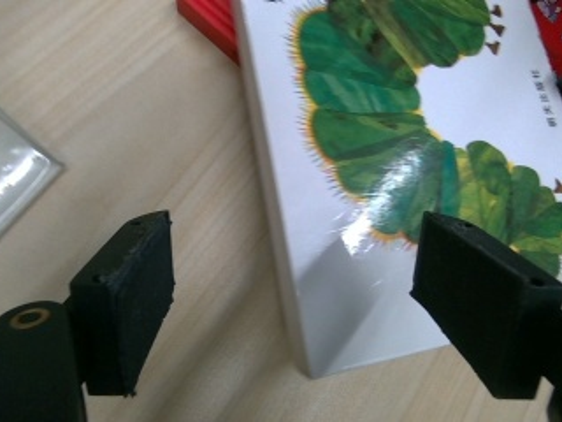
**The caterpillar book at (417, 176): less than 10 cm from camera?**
no

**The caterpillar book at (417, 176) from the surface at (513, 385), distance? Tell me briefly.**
Best guess: 7.7 cm.

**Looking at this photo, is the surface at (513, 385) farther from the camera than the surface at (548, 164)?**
no

